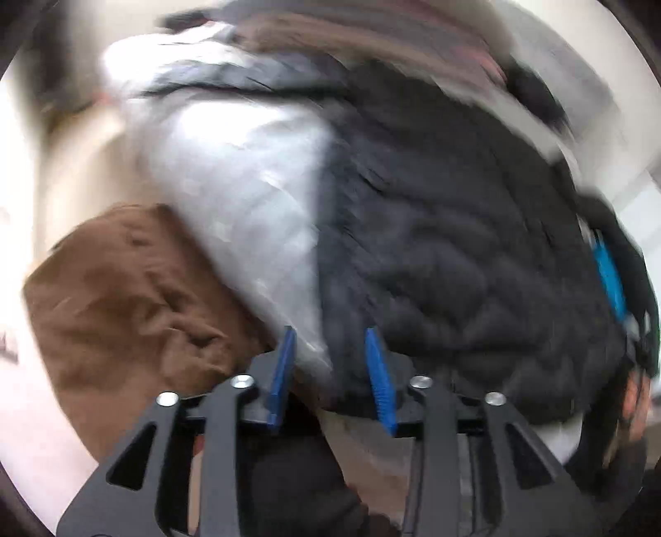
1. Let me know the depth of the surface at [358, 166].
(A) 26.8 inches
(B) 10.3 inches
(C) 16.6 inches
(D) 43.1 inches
B
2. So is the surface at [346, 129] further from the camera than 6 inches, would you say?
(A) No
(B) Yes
B
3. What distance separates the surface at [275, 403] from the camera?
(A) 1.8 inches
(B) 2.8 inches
B
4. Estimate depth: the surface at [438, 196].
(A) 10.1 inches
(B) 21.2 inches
A
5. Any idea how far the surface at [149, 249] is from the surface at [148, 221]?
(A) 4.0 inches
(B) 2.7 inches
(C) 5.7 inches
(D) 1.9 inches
D
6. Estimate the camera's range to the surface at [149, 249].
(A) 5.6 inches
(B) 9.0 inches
B
